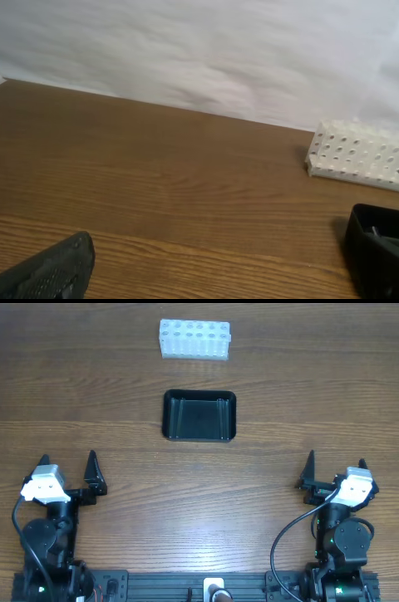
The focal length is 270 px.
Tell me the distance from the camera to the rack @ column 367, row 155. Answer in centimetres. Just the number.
46.2
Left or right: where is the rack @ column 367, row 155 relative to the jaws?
right
